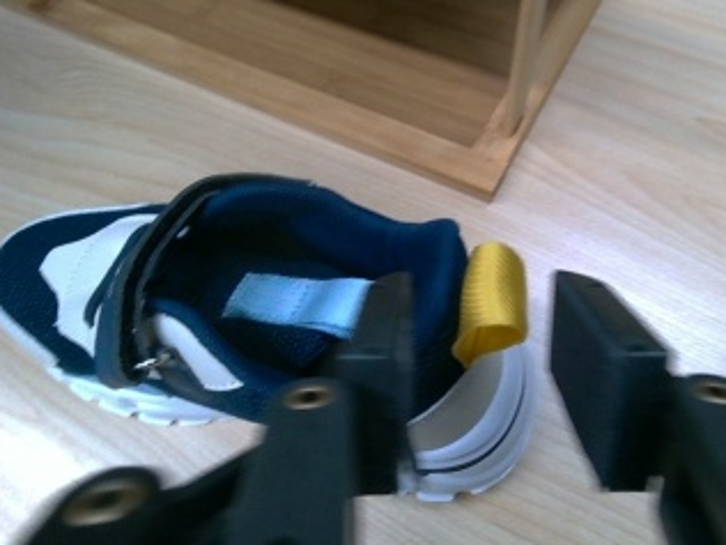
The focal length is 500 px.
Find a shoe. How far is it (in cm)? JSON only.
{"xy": [132, 286], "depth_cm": 13.2}
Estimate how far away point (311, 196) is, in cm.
15.4
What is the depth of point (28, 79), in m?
0.301
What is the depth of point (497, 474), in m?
0.188
